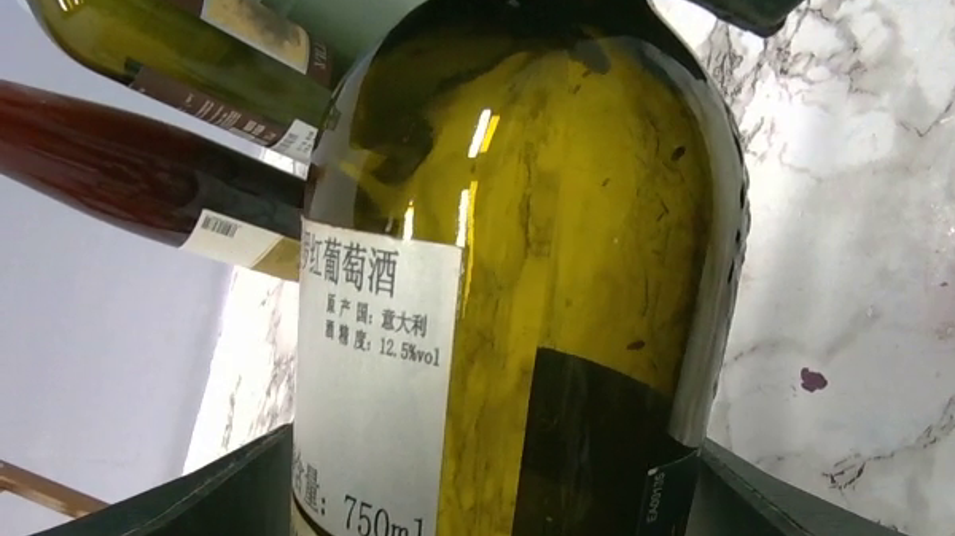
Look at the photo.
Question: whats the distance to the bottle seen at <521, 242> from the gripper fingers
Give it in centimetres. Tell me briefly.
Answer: Estimated at 7.9 cm.

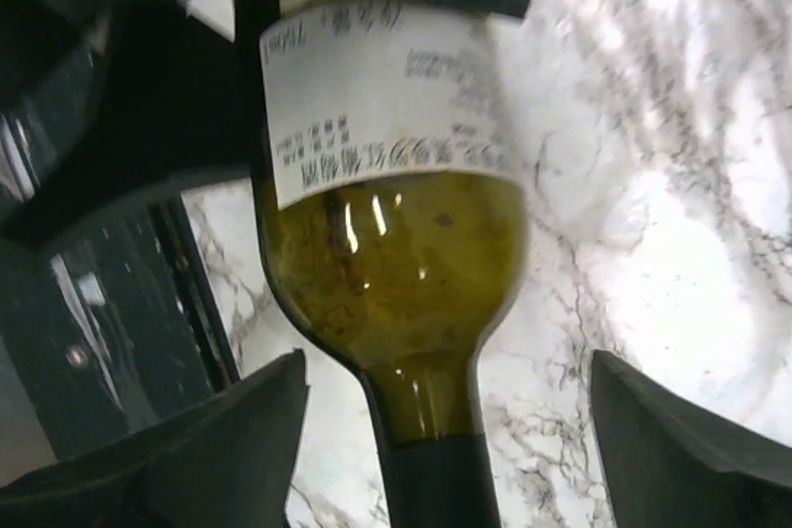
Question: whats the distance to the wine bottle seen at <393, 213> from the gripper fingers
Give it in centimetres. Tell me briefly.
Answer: Estimated at 4.5 cm.

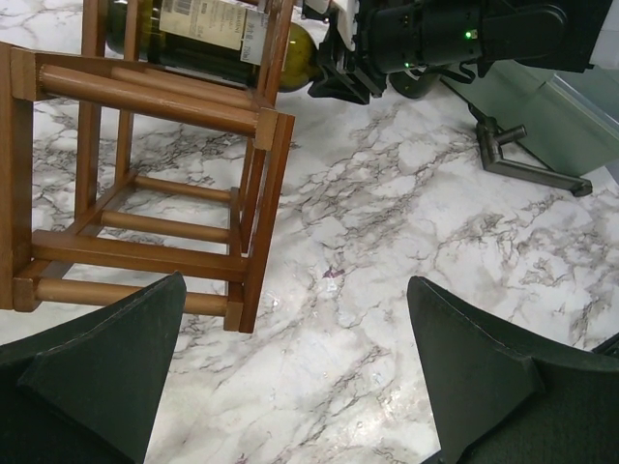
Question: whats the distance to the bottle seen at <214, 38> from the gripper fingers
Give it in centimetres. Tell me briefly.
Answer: Estimated at 32.4 cm.

